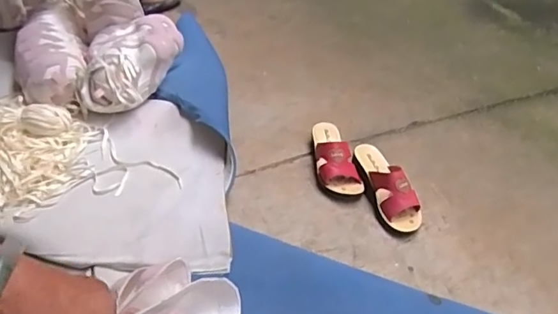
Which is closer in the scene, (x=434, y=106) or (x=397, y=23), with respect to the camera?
(x=434, y=106)

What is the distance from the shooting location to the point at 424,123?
1.253 metres

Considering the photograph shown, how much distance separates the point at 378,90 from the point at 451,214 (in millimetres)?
424

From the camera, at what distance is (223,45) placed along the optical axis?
146.0 cm

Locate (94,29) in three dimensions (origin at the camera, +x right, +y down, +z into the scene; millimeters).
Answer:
(-459, -317, 1258)

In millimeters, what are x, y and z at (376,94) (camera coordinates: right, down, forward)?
(253, -162, 1315)

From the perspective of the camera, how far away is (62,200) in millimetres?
978

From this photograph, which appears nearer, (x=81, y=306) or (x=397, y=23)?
(x=81, y=306)

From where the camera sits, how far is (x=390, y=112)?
1.269 m

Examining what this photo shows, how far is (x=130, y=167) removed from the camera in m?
1.033

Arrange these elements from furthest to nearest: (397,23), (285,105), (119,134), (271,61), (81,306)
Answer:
(397,23) > (271,61) > (285,105) > (119,134) > (81,306)

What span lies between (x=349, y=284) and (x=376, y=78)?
0.694 meters

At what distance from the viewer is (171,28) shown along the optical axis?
122.2cm

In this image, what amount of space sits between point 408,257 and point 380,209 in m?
0.106

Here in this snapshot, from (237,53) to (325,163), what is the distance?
55.9cm

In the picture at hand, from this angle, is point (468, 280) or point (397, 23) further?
point (397, 23)

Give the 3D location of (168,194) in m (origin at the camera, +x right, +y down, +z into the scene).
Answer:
(-0.217, 0.073, 0.993)

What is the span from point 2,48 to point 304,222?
2.939 feet

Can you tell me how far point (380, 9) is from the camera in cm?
167.8

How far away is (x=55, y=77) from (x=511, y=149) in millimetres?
1052

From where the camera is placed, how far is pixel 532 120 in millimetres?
1297

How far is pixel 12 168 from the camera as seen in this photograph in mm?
988

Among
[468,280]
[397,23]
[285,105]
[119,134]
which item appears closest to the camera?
[468,280]
